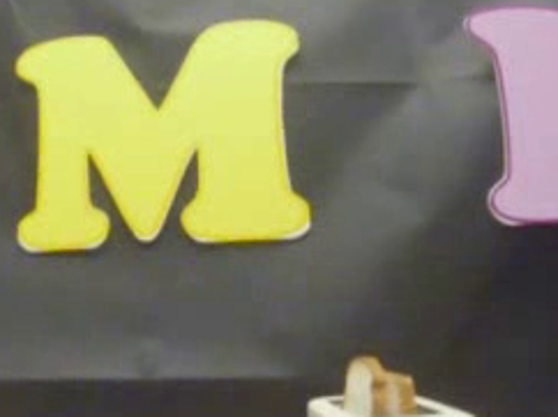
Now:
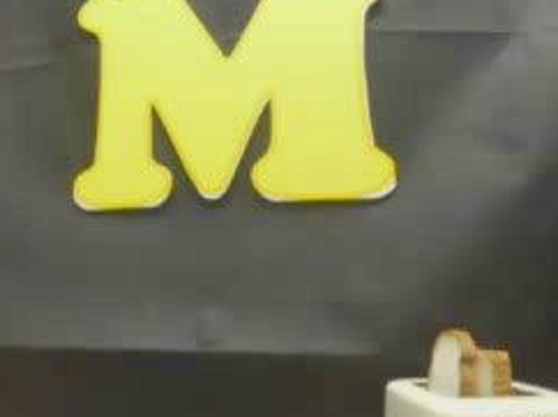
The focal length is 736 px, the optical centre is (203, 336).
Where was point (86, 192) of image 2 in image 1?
[29, 235]
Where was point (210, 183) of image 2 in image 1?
[144, 226]
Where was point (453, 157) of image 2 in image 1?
[361, 199]
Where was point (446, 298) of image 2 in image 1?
[356, 325]
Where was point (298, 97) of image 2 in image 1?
[222, 147]
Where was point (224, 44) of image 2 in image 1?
[154, 96]
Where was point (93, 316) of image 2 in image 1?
[42, 349]
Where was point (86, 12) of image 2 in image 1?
[23, 63]
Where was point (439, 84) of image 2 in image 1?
[349, 131]
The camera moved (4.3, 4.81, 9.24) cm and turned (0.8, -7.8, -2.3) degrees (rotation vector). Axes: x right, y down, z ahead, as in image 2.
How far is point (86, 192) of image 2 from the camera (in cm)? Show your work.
Same point in image 1: (29, 235)
Lens distortion: too large to triangulate
Depth ≈ 78.5 cm
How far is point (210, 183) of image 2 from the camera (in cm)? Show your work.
Same point in image 1: (144, 226)
Lens distortion: too large to triangulate
Depth ≈ 74.9 cm
